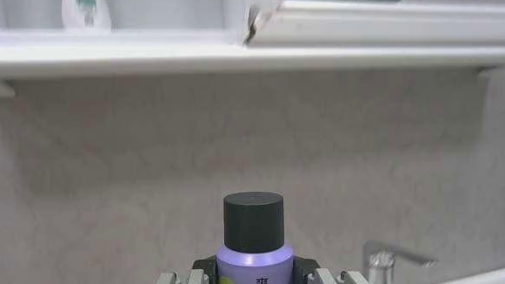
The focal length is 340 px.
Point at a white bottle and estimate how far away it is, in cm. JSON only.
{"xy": [83, 3], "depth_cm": 35.0}
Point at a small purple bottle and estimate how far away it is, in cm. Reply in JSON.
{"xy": [254, 260], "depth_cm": 18.1}
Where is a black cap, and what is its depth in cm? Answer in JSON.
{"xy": [254, 214], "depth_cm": 18.2}
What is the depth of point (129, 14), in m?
0.432
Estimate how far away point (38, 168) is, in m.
0.417
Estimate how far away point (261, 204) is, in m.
0.181
